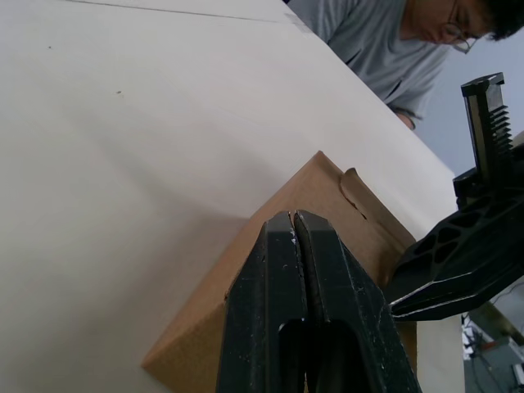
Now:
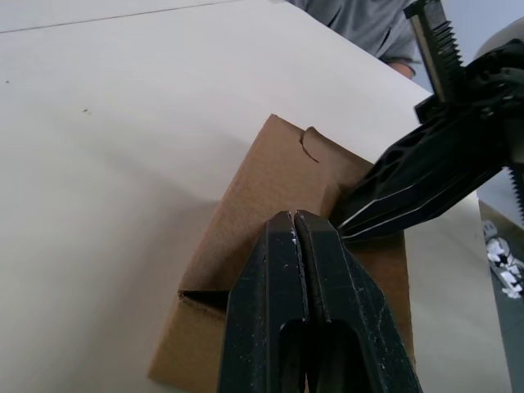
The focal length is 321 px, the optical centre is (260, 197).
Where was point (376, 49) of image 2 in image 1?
[384, 97]
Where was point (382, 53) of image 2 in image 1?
[389, 102]
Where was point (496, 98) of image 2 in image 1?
out of view
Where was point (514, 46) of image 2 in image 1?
out of view
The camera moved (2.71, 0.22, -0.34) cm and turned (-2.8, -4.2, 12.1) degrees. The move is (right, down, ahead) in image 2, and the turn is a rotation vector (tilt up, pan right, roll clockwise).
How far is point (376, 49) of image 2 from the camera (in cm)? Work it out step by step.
Match in image 1: (384, 97)
Lens distortion: small
Without the rotation = (384, 97) rotated by (2.8, 4.2, -12.1) degrees = (387, 49)
Parallax in x = 387 - 376 = 11 px
Pixels from centre = 387 - 260 = 127 px
Depth = (focal length × move right - pixels from centre × move ahead) / parallax = (321 × 2.71 - 127 × (-0.34)) / 11 = (869.91 - (-43.18)) / 11 = 913.09 / 11 = 83.0 cm
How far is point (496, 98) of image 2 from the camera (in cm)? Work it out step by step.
Match in image 1: out of view, so can't triangulate
Estimated depth ≈ 12.0 cm
